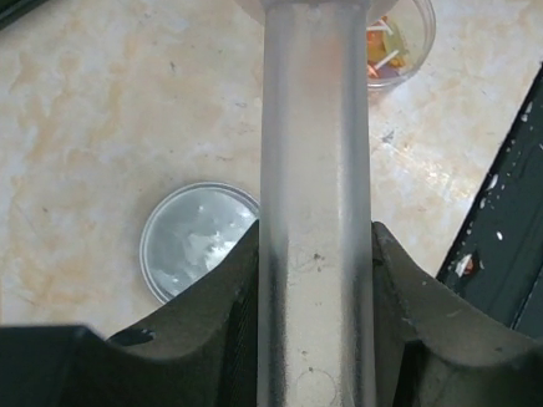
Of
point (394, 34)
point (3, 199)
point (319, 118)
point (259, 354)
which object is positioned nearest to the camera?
point (259, 354)

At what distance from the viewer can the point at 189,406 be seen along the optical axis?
5.2 cm

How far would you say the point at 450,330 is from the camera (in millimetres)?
79

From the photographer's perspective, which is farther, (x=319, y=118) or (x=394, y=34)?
(x=394, y=34)

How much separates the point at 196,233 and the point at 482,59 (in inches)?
9.83

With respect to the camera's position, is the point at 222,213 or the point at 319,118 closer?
the point at 319,118

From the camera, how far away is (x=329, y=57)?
0.413 ft

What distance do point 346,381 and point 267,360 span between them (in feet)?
0.055

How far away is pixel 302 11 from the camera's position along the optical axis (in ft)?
0.419

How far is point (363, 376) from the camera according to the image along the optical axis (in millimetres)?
112

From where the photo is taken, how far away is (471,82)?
15.40 inches

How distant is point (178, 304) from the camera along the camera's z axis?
0.093 metres

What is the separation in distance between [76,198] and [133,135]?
53 mm

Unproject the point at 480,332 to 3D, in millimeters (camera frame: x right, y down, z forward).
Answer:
(31, 19, 78)

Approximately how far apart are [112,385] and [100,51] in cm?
35.4

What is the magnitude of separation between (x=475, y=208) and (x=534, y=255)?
0.186 ft

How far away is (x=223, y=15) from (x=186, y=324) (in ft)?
1.072

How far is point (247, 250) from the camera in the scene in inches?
4.82

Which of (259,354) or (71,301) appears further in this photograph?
(71,301)

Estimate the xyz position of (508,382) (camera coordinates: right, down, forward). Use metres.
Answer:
(0.019, 0.014, 0.042)

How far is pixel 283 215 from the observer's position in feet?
0.395

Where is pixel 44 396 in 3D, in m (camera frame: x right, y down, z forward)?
(-0.013, 0.011, 0.034)

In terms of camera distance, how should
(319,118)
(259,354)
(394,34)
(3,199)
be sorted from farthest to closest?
1. (394,34)
2. (3,199)
3. (319,118)
4. (259,354)
